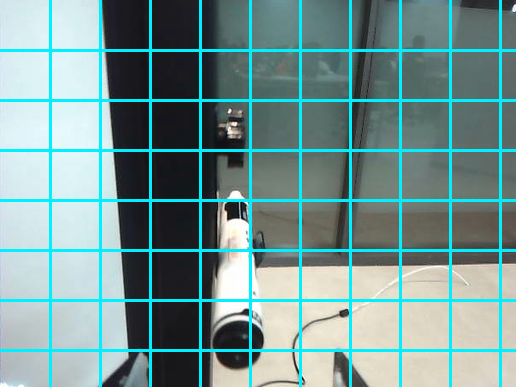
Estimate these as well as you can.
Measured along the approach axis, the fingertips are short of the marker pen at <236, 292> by 3.1cm.
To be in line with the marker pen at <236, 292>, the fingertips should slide 0.5cm left.
